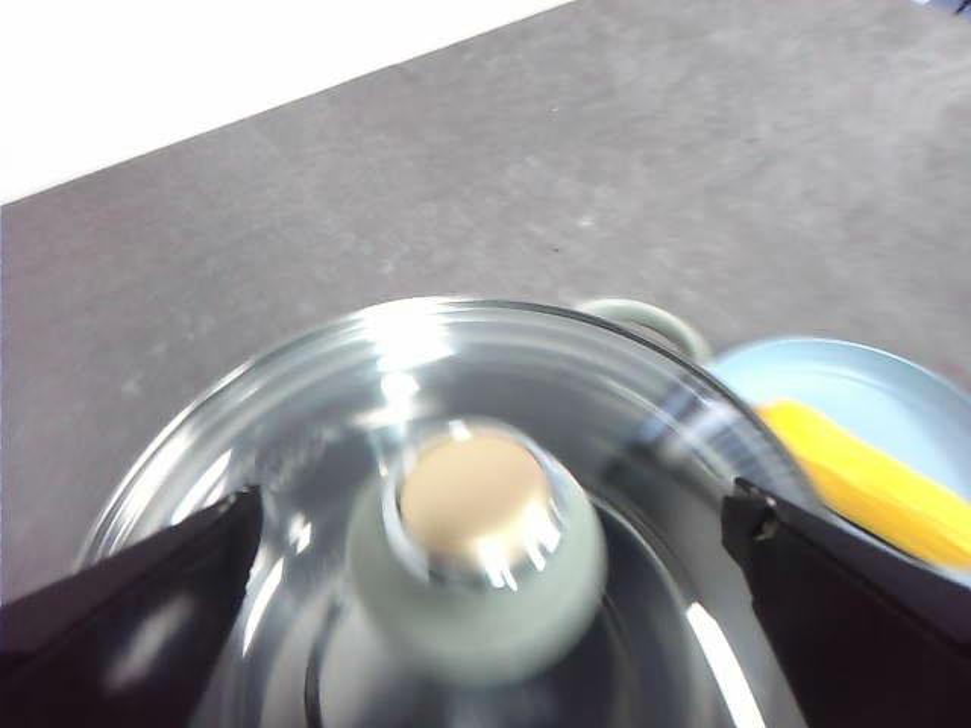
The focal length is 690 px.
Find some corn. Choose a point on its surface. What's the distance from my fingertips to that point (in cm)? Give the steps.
Where the fingertips would meet: pixel (496, 504), depth ≈ 13.3 cm
Corn: pixel (868, 486), depth ≈ 36.0 cm
Forward = object depth − fingertip depth = 36.0 − 13.3 = 22.7 cm
Right of the fingertips ≈ 19.3 cm
Down from the fingertips ≈ 3.6 cm
Straight-line distance = √(forward² + right² + down²) = √(22.7² + 19.3² + 3.6²) = 30.0 cm
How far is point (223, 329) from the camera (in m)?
0.46
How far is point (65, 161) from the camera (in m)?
0.55
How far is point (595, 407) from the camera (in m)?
0.28
